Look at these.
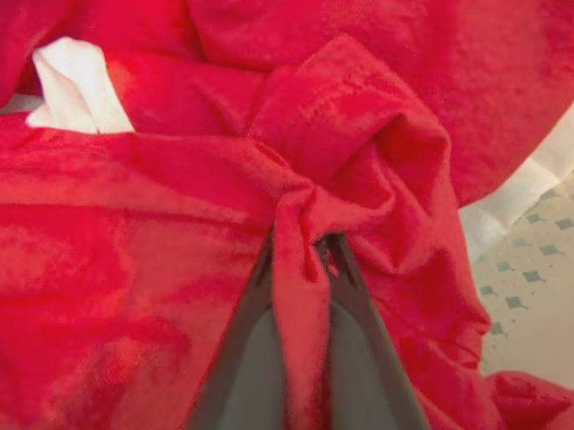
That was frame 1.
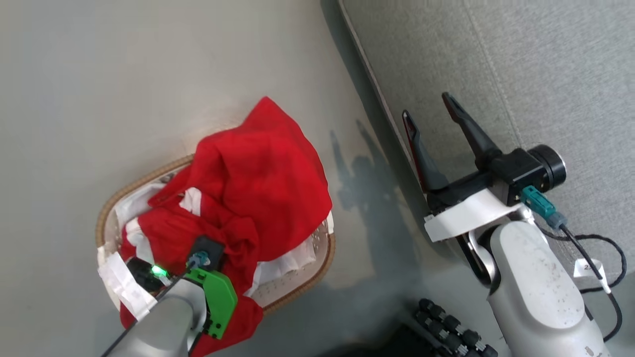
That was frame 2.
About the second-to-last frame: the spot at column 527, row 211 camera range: 191 millimetres
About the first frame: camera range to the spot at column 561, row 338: 143 millimetres
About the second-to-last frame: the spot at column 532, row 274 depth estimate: 170 millimetres
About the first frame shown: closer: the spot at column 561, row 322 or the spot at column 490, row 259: The spot at column 561, row 322
